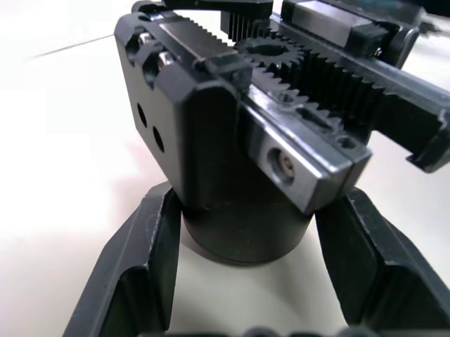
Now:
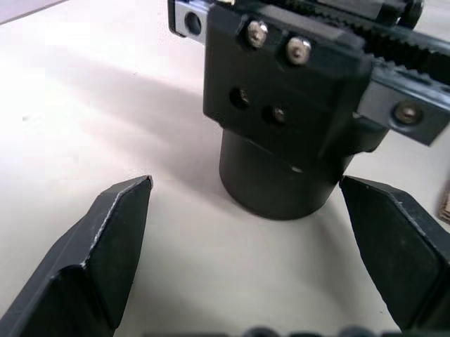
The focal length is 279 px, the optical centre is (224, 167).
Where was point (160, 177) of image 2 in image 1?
hidden
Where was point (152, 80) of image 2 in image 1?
hidden
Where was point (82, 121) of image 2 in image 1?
[76, 159]
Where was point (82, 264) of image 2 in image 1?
on the gripper
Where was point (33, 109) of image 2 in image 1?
[33, 141]
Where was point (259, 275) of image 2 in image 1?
out of view
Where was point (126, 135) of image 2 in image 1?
[115, 181]
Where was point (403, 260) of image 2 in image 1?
on the gripper
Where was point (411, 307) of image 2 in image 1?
on the gripper
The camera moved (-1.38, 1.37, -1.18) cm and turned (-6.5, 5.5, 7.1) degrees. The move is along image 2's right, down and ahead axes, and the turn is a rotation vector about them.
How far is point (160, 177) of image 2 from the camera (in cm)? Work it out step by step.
In image 1: hidden, so can't triangulate
Estimated depth ≈ 11.2 cm
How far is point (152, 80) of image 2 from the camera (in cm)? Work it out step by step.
In image 1: hidden, so can't triangulate
Estimated depth ≈ 15.8 cm
